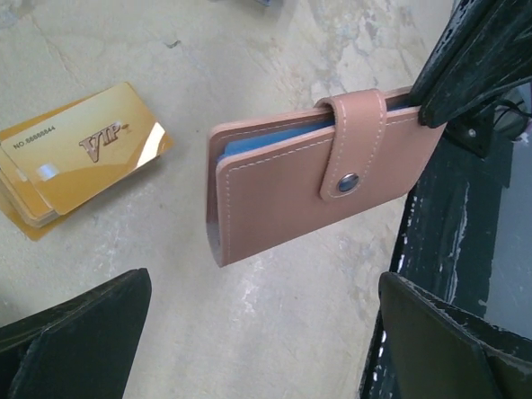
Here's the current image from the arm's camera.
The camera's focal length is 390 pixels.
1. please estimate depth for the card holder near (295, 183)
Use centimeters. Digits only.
14.4
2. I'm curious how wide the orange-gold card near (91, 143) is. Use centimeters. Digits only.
5.5
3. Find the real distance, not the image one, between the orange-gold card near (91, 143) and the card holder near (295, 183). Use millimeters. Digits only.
161
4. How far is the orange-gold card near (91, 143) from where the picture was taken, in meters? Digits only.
0.241
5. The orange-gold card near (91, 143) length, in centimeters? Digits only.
8.5
